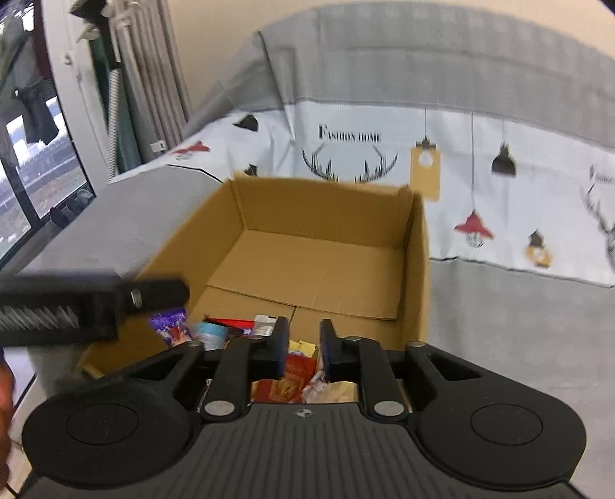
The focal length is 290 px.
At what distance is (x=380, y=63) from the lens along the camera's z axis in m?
0.474

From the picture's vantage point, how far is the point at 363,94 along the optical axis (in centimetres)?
50.9

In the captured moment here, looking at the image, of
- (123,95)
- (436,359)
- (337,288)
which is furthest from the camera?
(123,95)

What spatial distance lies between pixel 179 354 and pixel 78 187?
2.658 meters

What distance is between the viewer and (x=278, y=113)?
583 mm

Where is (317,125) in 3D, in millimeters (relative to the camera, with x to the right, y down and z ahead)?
(26, -270, 540)

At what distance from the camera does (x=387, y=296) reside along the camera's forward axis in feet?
1.162

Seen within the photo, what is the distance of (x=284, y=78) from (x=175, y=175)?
1.097 feet

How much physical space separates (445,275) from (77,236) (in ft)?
1.770

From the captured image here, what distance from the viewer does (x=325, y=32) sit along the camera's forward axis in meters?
0.481

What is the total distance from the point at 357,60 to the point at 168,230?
1.620 feet

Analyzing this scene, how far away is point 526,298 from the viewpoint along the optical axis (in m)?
0.341

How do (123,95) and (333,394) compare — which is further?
(123,95)

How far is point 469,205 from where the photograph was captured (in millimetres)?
466

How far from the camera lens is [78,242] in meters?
0.294

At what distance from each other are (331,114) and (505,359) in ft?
1.730

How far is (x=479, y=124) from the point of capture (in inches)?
17.61

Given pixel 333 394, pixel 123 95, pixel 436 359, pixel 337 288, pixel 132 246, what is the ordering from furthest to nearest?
1. pixel 123 95
2. pixel 337 288
3. pixel 132 246
4. pixel 333 394
5. pixel 436 359

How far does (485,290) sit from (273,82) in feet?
1.974

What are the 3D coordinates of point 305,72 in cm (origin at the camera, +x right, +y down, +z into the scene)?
(0.0, -38.9, 51.1)

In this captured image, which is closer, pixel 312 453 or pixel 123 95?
pixel 312 453

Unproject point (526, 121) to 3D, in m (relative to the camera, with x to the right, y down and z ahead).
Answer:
(0.445, -0.277, 0.402)
